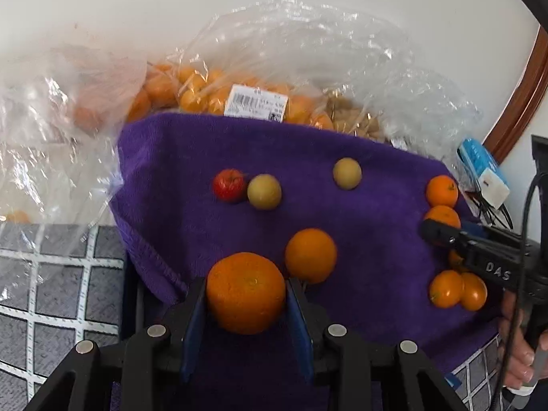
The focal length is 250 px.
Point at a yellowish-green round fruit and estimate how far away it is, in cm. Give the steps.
Location: (263, 191)
Edges: (264, 174), (264, 210)
Apparent size = 210 − 174 = 36 px
Actual size ≈ 2.4 cm
Depth = focal length × actual size ÷ apparent size = 250 × 2.4 ÷ 36 = 16.7 cm
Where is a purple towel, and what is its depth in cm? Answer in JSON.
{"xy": [369, 223], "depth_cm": 18.7}
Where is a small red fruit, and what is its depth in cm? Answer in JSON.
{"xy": [229, 184], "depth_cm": 16.2}
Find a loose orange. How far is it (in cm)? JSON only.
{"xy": [310, 255], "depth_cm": 13.1}
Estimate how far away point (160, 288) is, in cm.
11.3
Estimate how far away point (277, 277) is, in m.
0.110
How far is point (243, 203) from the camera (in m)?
0.173
